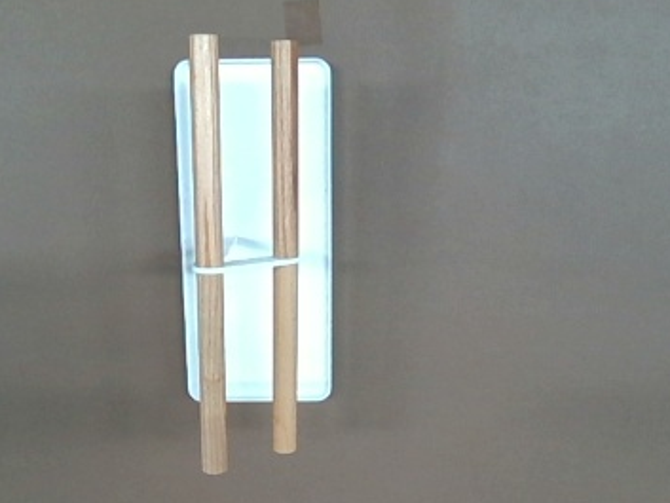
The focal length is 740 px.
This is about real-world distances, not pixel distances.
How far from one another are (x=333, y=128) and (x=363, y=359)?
0.17m

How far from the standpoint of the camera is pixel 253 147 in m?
0.51

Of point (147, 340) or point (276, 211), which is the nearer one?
point (276, 211)

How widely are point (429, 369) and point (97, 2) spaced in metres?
0.34

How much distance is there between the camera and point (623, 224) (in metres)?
0.54

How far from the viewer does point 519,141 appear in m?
0.53

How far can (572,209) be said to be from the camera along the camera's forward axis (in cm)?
53.6

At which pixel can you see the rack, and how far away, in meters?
(285, 329), 0.430 meters

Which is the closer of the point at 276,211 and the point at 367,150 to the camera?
the point at 276,211

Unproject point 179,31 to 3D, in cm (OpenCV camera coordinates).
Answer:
(-10.5, -14.6, 50.6)

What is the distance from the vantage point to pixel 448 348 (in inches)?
21.44

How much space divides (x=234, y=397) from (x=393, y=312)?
13.2 centimetres

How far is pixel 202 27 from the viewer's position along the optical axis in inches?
19.93

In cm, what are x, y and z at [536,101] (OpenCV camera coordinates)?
(13.6, -10.1, 52.5)

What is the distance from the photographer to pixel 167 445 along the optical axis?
0.54 meters

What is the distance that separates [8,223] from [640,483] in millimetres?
513

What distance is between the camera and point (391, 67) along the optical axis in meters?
0.52

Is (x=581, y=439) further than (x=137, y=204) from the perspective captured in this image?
Yes
